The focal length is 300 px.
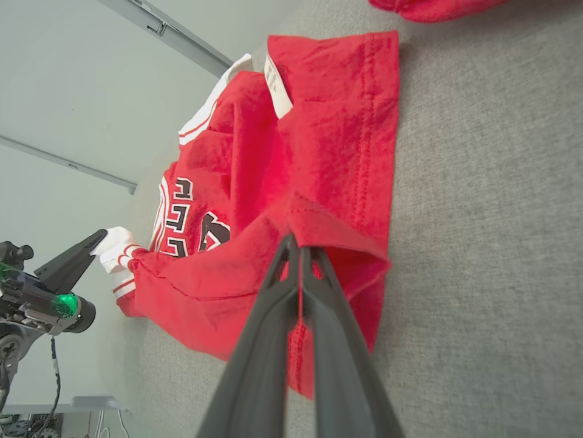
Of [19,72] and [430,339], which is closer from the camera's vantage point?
[430,339]

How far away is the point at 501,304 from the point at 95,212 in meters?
1.457

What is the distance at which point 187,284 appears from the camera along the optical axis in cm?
17.2

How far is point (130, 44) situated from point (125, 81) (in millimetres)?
126

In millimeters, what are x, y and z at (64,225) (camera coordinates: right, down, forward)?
(-909, 28, 1180)

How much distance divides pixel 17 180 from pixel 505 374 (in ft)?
4.837

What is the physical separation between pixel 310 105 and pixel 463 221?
0.088 meters

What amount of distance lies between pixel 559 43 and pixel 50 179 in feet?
4.812

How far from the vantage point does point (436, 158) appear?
12.6cm

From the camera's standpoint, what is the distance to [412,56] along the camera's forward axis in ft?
0.480

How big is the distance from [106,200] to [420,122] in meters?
1.415

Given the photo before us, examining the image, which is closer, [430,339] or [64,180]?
[430,339]

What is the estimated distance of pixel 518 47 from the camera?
11.0cm

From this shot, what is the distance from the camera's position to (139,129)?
37.06 inches

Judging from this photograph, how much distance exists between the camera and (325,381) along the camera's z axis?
63mm

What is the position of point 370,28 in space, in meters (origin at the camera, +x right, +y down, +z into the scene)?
(0.048, -0.115, 0.179)

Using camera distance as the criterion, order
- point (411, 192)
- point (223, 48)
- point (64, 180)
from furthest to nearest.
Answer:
point (64, 180), point (223, 48), point (411, 192)

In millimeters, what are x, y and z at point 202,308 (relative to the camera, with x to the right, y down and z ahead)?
(-49, 49, 165)

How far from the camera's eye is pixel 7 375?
29.4 cm

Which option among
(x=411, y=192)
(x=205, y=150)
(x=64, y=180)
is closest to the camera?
(x=411, y=192)

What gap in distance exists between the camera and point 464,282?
0.109 metres

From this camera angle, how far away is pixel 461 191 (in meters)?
0.116
